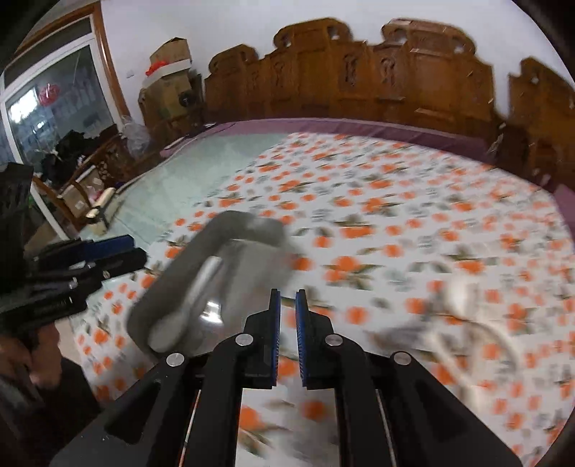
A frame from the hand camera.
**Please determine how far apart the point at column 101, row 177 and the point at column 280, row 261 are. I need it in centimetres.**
121.8 cm

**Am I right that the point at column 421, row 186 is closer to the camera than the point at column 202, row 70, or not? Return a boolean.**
true

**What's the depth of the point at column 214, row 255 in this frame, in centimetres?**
31.0 cm

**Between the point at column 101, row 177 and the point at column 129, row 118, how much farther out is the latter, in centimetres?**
60.4 cm

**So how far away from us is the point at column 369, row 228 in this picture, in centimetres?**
29.7 cm

